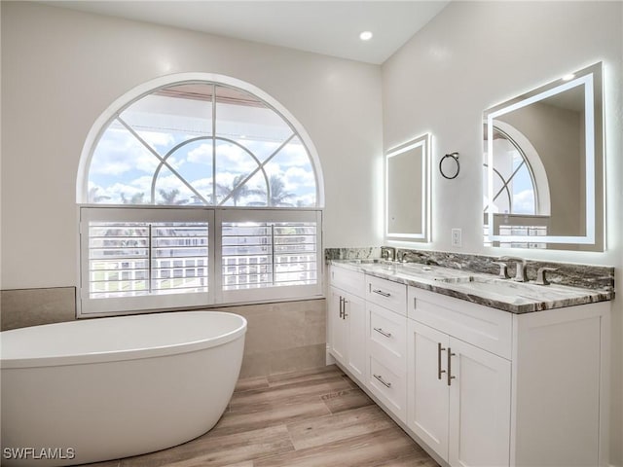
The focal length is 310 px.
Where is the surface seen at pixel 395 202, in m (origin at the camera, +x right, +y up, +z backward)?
(0.76, 0.28, -2.83)

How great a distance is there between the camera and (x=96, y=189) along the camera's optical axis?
2.44 meters

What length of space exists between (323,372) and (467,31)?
2.78 m

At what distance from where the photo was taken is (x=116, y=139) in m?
2.49

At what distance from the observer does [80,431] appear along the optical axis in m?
1.62

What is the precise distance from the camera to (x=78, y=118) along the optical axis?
2260 millimetres

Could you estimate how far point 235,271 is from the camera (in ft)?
8.53

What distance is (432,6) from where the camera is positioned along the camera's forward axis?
7.33ft

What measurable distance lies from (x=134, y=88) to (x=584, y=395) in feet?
10.6

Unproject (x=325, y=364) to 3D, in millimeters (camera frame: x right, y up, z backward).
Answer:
(127, -1178, -2828)

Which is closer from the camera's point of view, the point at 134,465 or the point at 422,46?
the point at 134,465

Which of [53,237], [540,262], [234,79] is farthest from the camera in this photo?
[234,79]

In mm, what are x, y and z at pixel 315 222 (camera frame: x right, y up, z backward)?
(39, 101, -2830)

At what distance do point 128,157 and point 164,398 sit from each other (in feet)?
5.99

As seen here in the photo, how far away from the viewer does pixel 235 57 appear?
2.61 metres

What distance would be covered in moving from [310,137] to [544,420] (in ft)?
7.96

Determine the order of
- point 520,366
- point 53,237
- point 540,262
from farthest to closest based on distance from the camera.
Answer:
point 53,237 > point 540,262 > point 520,366

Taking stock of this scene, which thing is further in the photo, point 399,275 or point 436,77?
point 436,77

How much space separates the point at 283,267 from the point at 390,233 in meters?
1.03

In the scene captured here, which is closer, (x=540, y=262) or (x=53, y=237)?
(x=540, y=262)

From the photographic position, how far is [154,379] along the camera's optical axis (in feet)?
5.56

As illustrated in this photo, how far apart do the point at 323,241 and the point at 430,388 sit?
4.98 feet

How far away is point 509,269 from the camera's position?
1782 mm
